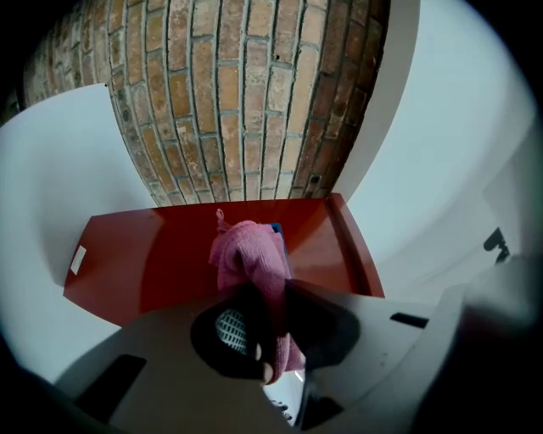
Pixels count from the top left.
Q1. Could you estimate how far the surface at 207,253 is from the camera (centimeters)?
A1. 13.8

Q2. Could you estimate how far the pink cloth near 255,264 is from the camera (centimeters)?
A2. 9.1

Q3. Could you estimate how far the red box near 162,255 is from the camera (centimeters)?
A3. 12.7

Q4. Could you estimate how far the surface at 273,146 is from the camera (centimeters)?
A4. 33.9

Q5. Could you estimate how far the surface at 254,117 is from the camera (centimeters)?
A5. 27.2

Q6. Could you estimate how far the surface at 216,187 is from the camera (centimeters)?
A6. 41.3

